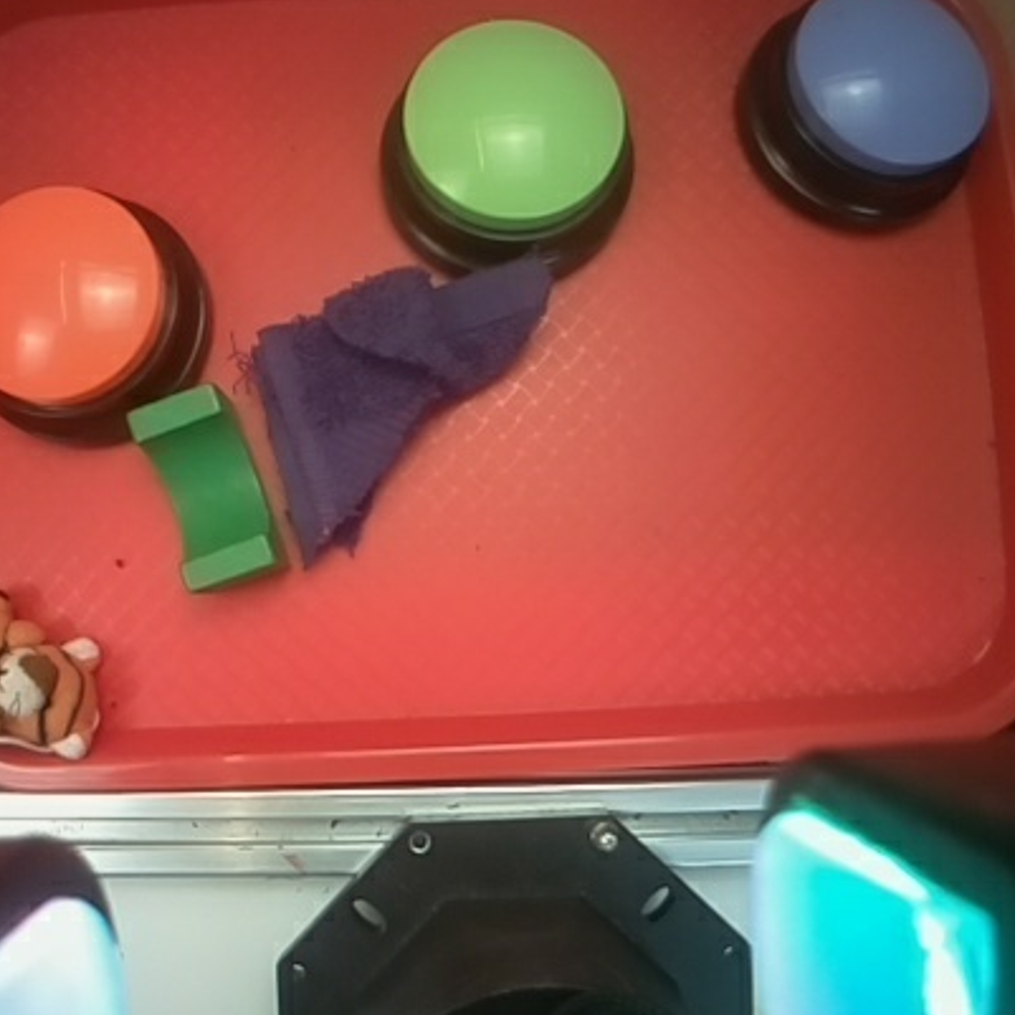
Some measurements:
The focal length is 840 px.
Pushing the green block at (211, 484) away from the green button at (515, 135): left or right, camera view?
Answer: left
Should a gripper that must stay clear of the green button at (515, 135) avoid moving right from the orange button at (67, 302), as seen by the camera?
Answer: yes
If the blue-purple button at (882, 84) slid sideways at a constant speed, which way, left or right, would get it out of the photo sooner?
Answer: right
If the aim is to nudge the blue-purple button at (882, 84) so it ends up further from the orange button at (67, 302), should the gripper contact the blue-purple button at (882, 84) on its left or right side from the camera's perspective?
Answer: left
